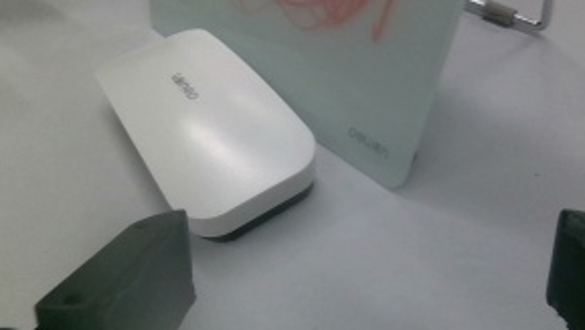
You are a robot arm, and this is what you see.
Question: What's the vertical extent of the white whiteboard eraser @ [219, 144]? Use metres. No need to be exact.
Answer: Roughly 0.03 meters

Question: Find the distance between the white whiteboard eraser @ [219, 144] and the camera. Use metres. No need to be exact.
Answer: Roughly 0.17 meters

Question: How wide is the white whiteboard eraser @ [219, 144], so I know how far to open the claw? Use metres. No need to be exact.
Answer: Roughly 0.06 meters

